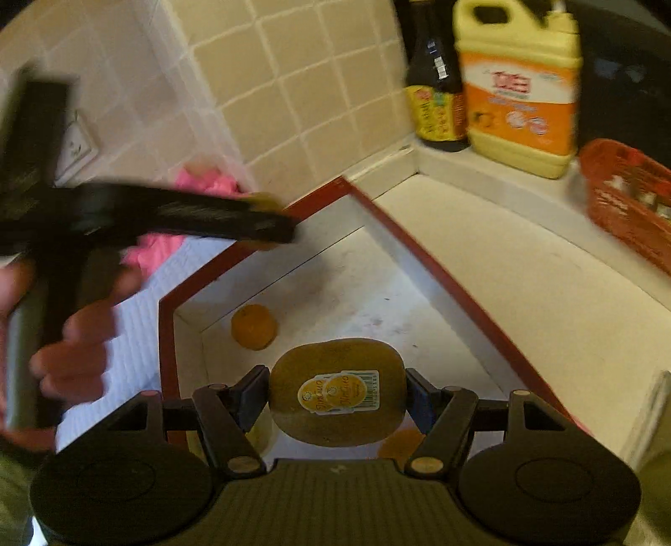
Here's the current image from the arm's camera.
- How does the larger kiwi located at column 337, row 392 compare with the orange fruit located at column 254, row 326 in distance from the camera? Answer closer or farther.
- Closer
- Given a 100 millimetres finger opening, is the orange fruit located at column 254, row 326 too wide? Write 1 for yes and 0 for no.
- 0
